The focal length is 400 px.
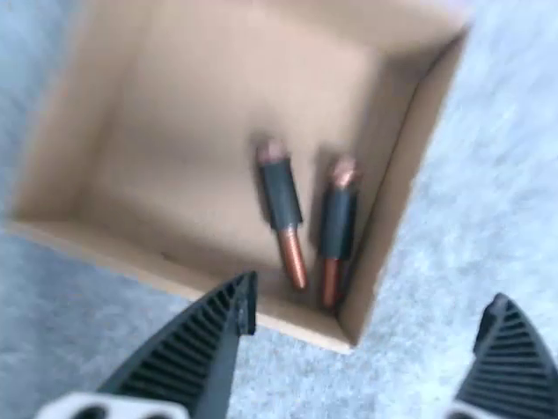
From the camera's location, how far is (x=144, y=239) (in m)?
0.220

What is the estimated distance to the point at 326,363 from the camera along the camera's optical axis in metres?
0.219

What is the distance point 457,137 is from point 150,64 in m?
0.179

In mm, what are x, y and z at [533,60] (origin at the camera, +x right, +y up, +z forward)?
(150, 88, 231)

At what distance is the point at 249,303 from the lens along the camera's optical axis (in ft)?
0.375

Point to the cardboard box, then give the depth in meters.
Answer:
[411, 166], 0.189 meters

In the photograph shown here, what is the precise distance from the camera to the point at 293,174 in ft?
0.731

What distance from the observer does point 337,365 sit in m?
0.219

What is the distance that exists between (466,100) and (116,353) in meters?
0.243

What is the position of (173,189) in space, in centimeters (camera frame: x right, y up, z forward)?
(-5.8, 1.1, 22.2)

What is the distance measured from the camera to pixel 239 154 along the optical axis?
0.734 ft

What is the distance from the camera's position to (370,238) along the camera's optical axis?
21.0cm

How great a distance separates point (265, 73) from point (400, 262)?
0.132 meters

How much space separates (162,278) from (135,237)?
0.057m

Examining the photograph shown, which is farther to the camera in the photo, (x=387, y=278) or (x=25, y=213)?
(x=387, y=278)

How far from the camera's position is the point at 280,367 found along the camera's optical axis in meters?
0.219

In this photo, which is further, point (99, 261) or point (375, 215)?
point (375, 215)
